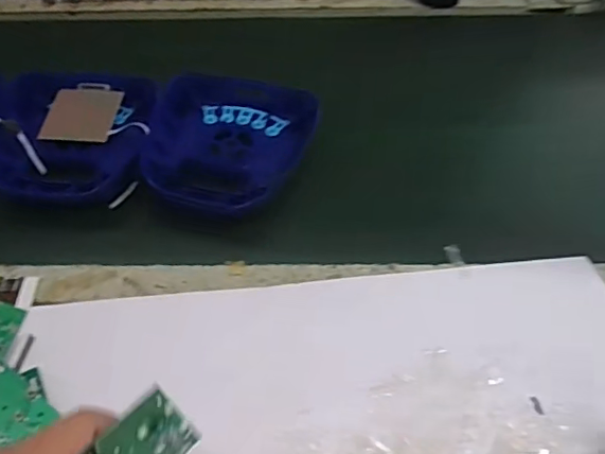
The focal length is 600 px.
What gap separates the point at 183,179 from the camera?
1.882ft

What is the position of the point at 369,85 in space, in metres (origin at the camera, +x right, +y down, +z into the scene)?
(0.090, -0.198, 0.853)

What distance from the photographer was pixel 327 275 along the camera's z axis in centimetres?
53.7

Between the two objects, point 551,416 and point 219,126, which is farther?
point 219,126

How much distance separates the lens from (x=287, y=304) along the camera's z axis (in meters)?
0.517

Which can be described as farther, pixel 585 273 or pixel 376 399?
pixel 585 273

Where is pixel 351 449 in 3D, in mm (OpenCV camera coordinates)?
(33, 158, 443)

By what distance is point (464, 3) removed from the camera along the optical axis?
0.812m

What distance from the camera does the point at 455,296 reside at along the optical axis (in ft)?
1.712

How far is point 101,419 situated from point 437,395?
0.254 meters

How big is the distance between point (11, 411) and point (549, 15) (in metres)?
0.786

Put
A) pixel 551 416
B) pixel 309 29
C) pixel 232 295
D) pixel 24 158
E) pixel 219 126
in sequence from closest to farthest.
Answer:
pixel 551 416 < pixel 232 295 < pixel 24 158 < pixel 219 126 < pixel 309 29

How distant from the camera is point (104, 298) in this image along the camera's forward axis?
51.2 cm

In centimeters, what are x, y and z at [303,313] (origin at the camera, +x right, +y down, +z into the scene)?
(-0.1, 7.2, 51.3)

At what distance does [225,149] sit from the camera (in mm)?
610

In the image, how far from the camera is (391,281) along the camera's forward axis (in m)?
0.530

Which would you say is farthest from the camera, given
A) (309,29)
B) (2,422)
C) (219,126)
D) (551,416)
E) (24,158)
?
(309,29)

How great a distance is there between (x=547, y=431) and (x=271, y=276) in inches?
9.33

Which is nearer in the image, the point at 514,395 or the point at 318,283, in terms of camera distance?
the point at 514,395

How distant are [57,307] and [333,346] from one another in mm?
234

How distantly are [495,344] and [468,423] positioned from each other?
0.072 metres

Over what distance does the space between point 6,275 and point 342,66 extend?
20.32 inches

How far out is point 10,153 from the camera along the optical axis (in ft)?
1.895
